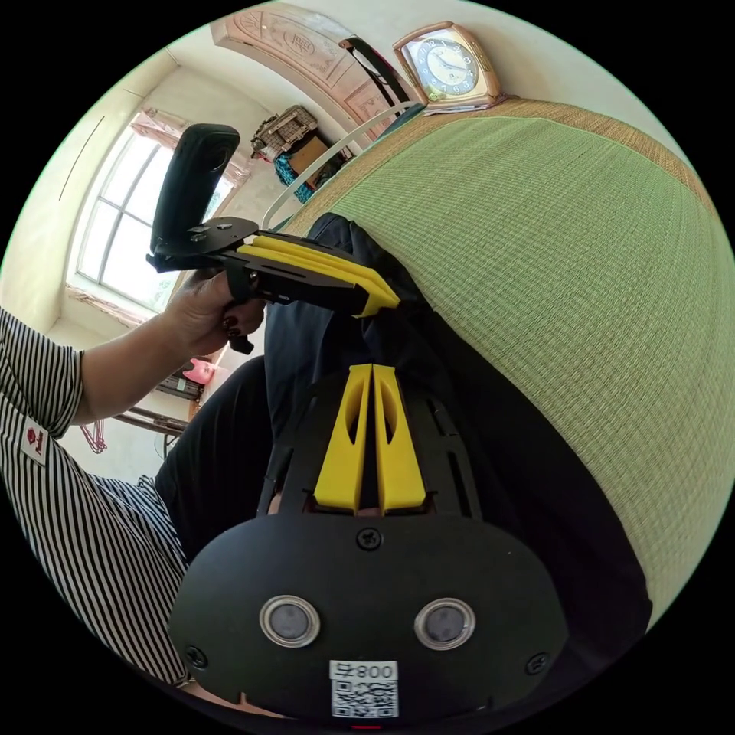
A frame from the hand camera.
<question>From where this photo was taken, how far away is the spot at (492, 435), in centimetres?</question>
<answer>12.3 cm</answer>
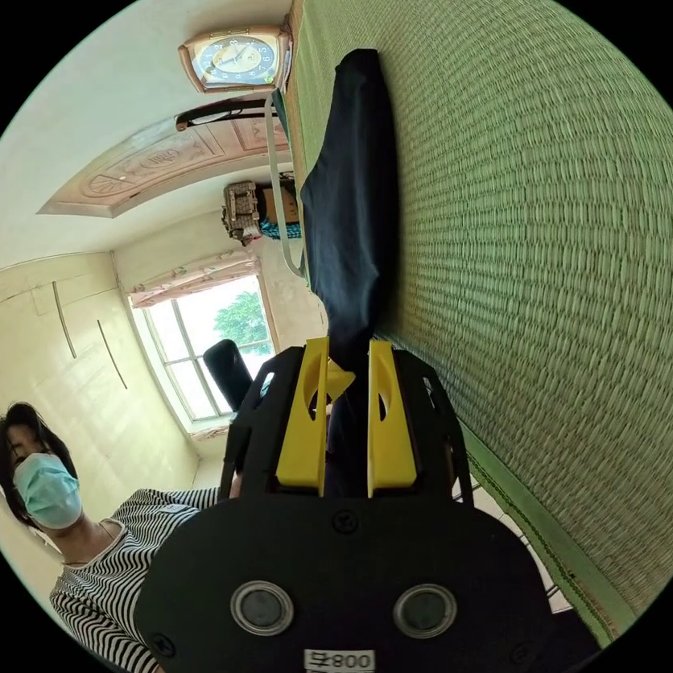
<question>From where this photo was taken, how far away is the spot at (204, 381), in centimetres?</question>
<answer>341.0 cm</answer>
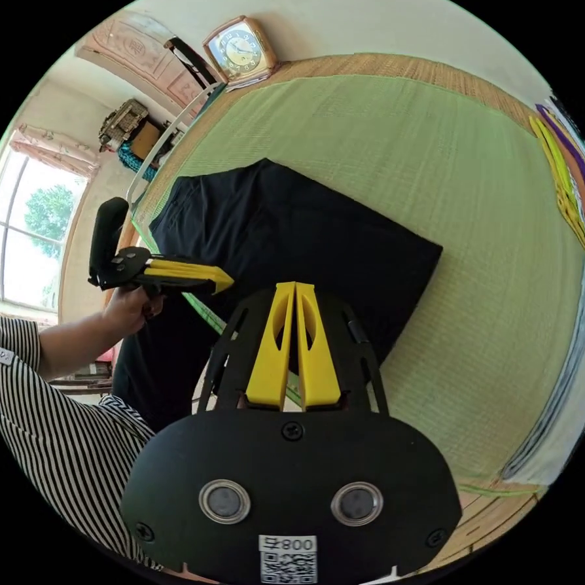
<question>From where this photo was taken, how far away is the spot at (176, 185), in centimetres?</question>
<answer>41.6 cm</answer>
